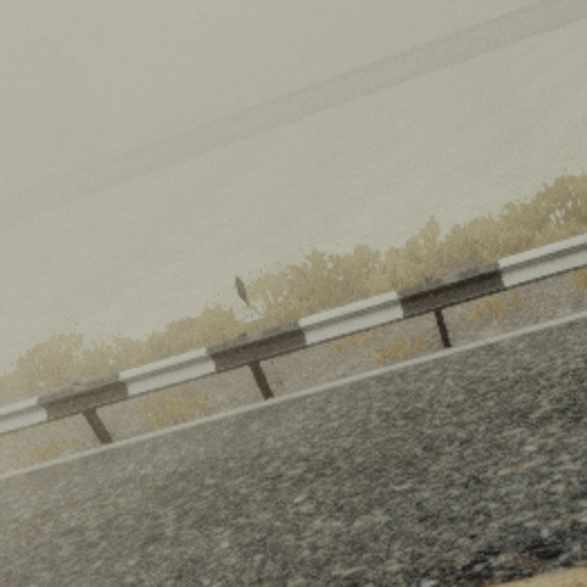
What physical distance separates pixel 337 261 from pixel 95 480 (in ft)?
14.6

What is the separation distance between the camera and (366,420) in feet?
20.8

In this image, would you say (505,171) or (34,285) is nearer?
(505,171)

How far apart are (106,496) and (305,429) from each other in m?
2.02

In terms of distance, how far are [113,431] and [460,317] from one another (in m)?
4.39

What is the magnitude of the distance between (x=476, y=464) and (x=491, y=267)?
2.32 meters

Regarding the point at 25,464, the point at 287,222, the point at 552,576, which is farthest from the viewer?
the point at 287,222

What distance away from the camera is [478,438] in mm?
5346

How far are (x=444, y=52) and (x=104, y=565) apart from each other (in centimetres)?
3339

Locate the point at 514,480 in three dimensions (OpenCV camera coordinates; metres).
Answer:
(1.52, 1.28, 4.67)

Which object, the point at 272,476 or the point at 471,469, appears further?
the point at 272,476

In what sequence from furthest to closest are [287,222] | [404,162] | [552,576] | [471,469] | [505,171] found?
1. [404,162]
2. [287,222]
3. [505,171]
4. [471,469]
5. [552,576]

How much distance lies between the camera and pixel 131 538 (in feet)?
19.1

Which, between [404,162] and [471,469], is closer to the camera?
[471,469]

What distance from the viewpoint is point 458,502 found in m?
4.66

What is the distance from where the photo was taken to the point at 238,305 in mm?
13914

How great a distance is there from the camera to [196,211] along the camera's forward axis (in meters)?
25.3

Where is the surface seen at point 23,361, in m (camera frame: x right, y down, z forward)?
(-4.13, 1.15, 11.57)

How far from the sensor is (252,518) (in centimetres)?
543
